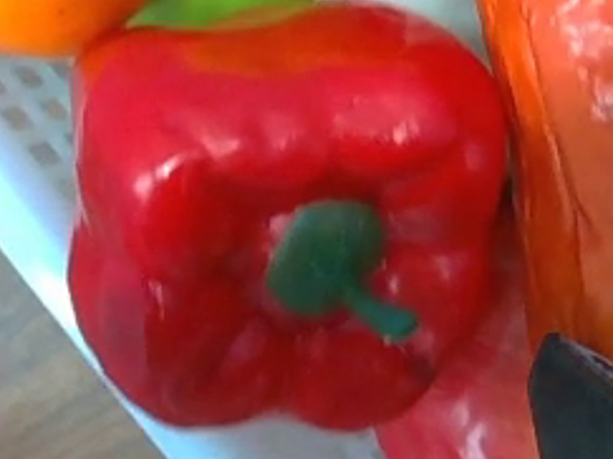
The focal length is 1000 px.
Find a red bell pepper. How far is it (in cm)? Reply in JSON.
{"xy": [291, 170], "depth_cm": 14.6}
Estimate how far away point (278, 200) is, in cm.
15.0
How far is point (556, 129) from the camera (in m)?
0.15
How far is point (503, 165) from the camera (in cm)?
15.8
